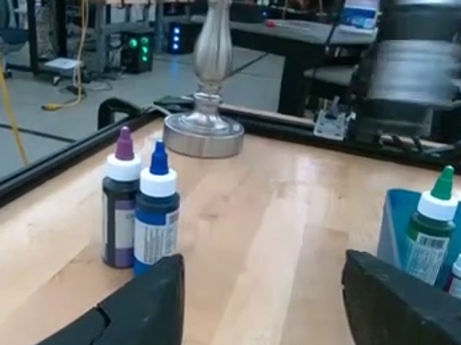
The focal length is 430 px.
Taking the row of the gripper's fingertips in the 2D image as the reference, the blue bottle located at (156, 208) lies above it.
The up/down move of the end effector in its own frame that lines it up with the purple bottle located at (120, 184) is 57 mm down.
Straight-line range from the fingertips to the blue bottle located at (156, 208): 222 mm.
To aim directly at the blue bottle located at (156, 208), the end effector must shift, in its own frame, down.
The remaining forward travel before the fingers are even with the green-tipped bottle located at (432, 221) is 202 mm.
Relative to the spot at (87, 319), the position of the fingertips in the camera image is higher.
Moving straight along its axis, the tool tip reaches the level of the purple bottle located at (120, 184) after 222 mm.
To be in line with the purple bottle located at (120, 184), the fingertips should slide 89 mm left.
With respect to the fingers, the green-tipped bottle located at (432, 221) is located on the right.
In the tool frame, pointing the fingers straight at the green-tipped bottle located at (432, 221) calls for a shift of 150 mm right and 80 mm down.
